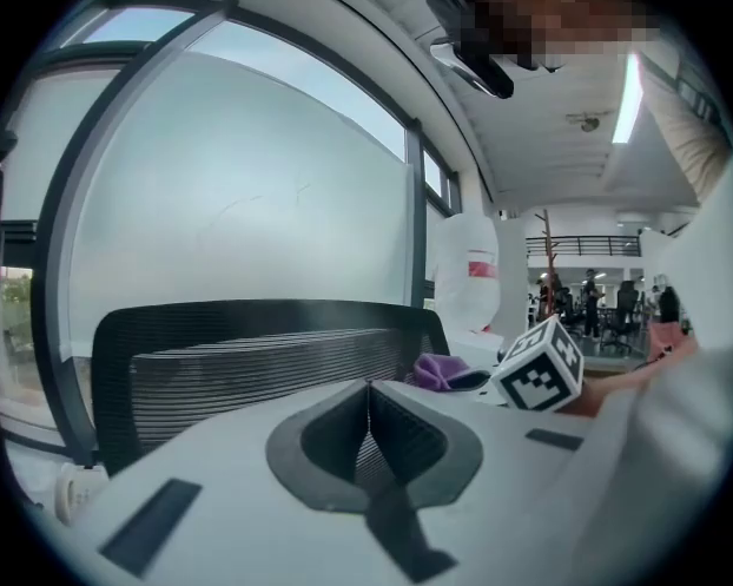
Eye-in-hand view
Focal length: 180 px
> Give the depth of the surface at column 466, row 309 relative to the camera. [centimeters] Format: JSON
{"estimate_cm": 63}
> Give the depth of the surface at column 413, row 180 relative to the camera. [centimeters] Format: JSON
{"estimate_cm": 123}
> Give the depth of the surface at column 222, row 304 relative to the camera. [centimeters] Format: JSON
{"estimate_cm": 16}
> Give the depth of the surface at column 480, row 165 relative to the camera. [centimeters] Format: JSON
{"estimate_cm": 183}
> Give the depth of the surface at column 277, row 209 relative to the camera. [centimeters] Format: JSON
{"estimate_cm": 63}
